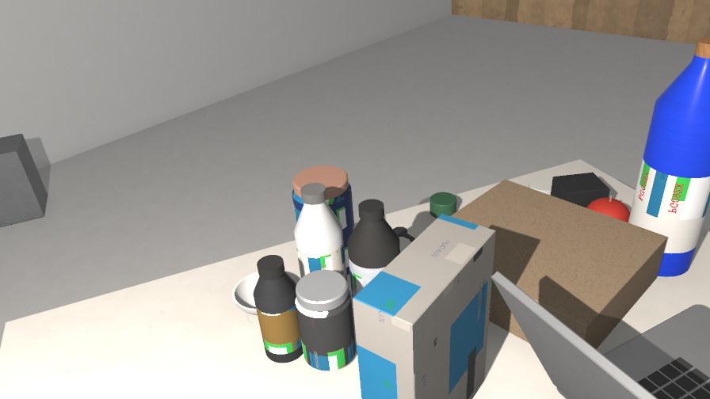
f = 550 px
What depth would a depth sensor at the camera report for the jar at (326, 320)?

~60.5 cm

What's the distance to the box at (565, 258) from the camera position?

~69.3 cm

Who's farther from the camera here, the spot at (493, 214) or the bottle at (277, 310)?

the spot at (493, 214)

